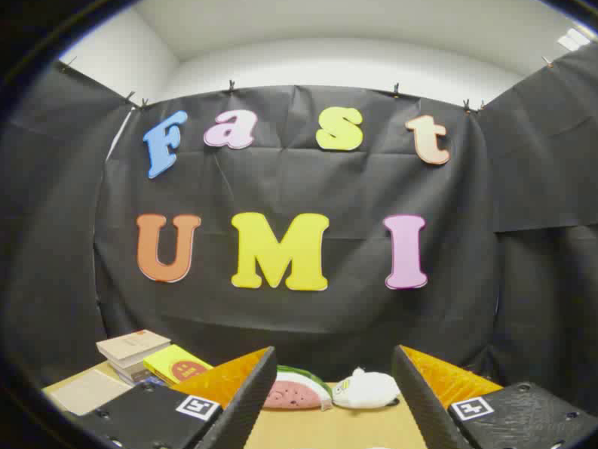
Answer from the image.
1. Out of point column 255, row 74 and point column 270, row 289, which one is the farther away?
point column 255, row 74
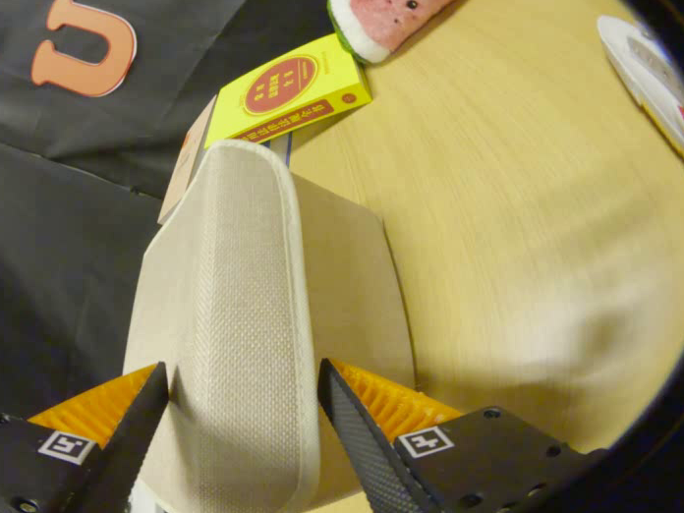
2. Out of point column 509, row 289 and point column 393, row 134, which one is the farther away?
point column 393, row 134
